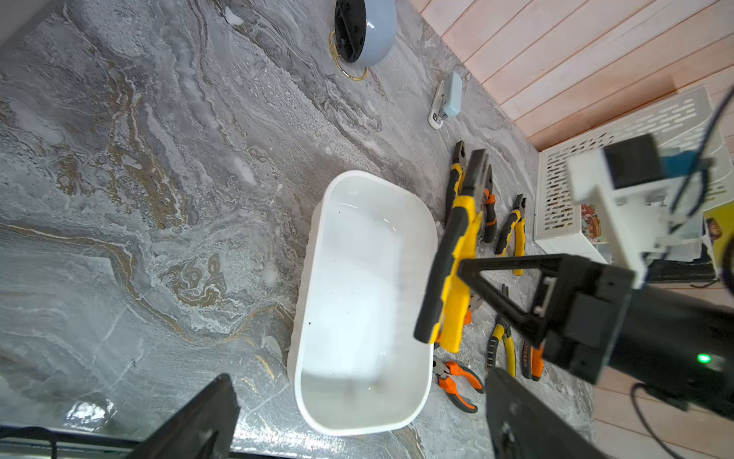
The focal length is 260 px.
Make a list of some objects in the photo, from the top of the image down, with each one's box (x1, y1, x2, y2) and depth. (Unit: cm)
- light blue stapler: [428, 72, 462, 130]; 42.8 cm
- white plastic tray: [287, 171, 437, 435]; 31.0 cm
- orange black pliers: [433, 356, 484, 413]; 36.5 cm

